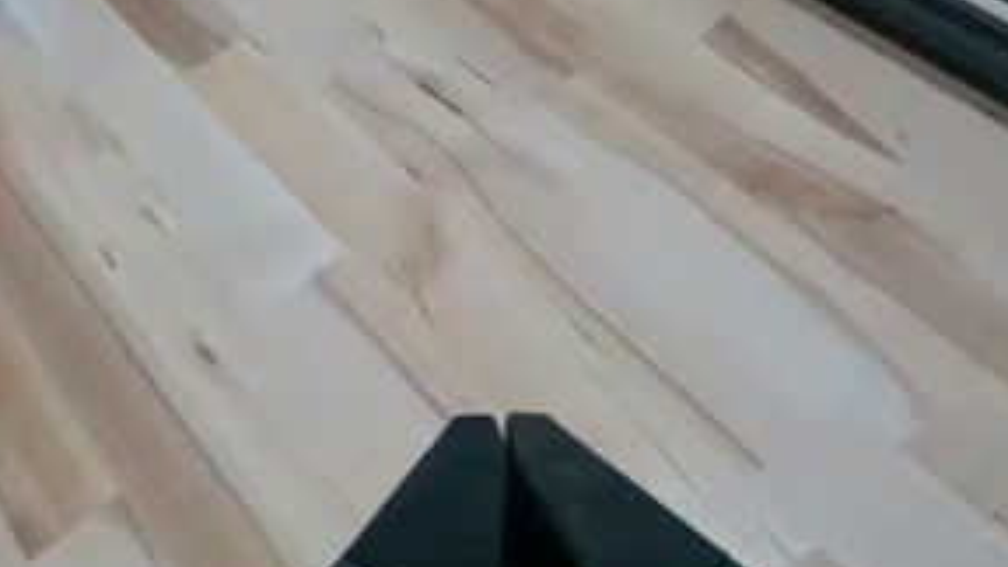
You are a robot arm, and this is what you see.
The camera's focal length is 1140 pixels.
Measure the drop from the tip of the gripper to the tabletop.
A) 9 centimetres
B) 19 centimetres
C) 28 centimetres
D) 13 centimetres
C
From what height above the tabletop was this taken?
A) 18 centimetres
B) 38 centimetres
B
